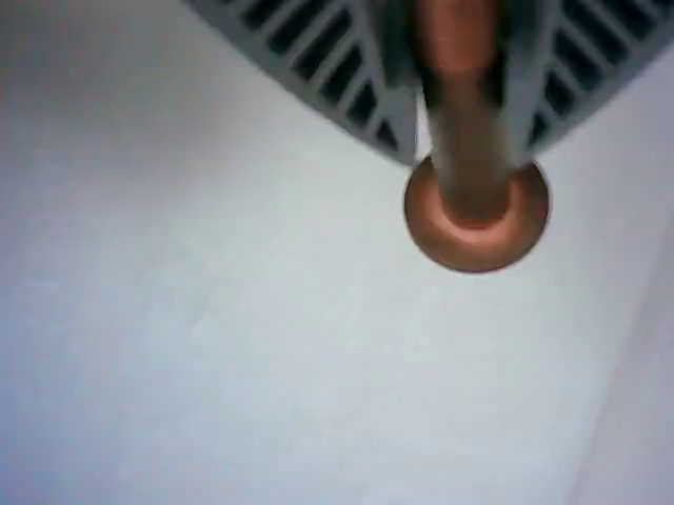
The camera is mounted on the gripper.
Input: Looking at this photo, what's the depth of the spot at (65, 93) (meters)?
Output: Approximately 0.340 meters.
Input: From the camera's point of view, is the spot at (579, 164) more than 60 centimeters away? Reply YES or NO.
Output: NO.
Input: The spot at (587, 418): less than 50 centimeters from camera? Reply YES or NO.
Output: YES.
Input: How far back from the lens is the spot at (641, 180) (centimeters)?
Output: Approximately 26.3 centimeters.
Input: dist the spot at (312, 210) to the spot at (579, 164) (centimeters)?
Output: Approximately 15.6 centimeters.
